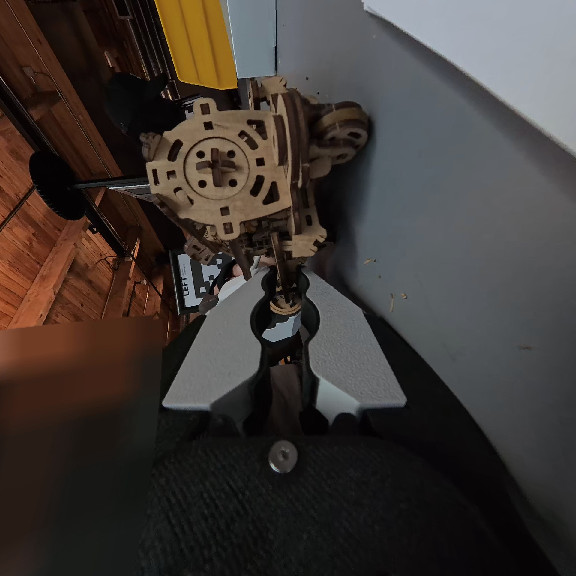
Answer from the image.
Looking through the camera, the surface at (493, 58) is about 3 cm away.
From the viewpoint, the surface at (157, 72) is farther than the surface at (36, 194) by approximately 160 cm.
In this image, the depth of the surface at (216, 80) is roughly 33 cm.
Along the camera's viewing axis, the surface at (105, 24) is 415 cm out.
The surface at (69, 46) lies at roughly 347 cm from the camera.
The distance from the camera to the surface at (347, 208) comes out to 11 cm.
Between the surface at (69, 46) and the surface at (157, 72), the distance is 169 cm.
